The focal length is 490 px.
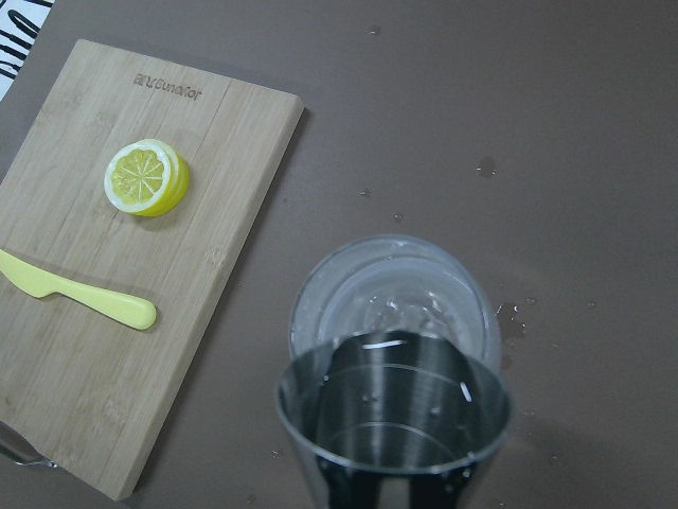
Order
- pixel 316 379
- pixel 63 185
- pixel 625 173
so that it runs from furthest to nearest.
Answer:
pixel 63 185
pixel 625 173
pixel 316 379

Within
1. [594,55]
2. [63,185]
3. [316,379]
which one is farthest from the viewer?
[63,185]

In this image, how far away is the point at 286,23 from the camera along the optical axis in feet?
1.42

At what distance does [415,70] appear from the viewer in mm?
391

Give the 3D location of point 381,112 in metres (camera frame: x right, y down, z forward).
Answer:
(0.033, -0.114, 0.389)

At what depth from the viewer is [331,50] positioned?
1.359 feet

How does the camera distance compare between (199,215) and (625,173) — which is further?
(199,215)

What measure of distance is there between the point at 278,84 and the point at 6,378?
32.3cm

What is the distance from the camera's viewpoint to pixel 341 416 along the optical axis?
0.17 meters

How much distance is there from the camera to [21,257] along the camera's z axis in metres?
0.41

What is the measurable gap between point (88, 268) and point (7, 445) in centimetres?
15.4

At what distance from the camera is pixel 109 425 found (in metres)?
0.36

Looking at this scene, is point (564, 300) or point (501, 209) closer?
point (564, 300)

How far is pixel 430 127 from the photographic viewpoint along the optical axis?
0.38 meters

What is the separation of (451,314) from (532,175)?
0.21 m

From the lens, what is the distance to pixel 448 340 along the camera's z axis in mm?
167

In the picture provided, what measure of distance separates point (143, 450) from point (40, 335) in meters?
0.13

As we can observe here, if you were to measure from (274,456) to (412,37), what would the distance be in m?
0.34

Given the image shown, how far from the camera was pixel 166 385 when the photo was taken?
35.8 cm

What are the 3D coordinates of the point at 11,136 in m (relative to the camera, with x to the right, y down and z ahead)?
(-0.313, -0.115, 0.467)

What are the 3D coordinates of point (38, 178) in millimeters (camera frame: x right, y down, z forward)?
(-264, -69, 431)

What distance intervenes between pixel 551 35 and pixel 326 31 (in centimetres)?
17.9

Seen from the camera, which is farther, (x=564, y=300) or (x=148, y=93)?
(x=148, y=93)
